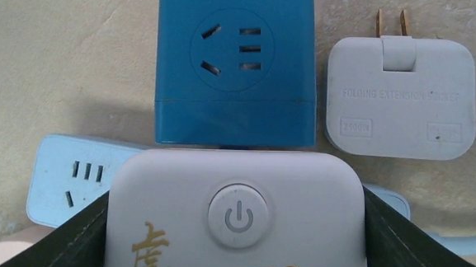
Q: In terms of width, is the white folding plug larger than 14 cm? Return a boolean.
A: False
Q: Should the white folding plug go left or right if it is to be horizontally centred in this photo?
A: left
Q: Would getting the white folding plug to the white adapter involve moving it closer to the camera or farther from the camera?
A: closer
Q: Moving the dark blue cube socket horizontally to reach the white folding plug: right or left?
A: right
